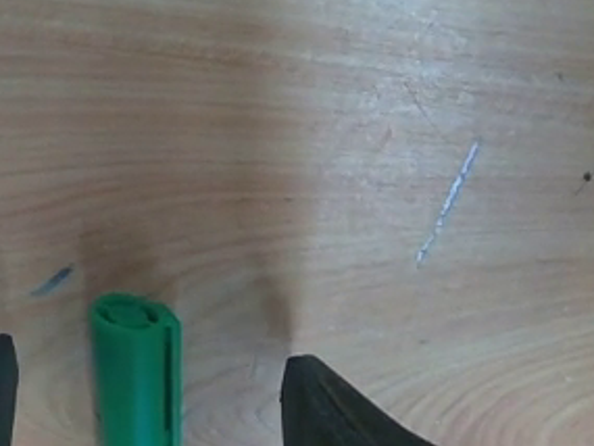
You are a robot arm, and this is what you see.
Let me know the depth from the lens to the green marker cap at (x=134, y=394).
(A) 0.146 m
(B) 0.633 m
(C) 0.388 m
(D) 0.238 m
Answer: (A) 0.146 m
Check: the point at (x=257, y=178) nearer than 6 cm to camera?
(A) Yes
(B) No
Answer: (B) No
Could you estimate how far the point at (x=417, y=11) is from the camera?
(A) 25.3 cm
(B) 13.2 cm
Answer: (B) 13.2 cm
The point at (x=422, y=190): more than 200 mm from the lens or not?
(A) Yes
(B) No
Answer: (B) No
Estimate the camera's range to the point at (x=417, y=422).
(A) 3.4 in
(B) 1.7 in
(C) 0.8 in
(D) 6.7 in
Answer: (D) 6.7 in
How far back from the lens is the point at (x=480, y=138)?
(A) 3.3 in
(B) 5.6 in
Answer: (B) 5.6 in
